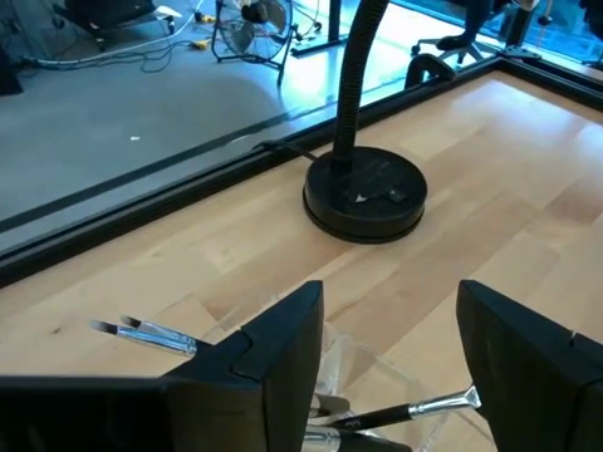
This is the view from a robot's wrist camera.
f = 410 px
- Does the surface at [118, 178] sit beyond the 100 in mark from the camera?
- Nope.
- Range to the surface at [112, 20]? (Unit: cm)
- Approximately 272 cm.
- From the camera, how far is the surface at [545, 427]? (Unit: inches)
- Approximately 2 in.
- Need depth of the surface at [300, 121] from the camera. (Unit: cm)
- Approximately 223 cm.
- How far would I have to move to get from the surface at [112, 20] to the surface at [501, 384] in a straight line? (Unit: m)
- Approximately 3.22 m.
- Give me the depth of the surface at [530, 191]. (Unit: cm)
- Approximately 45 cm.
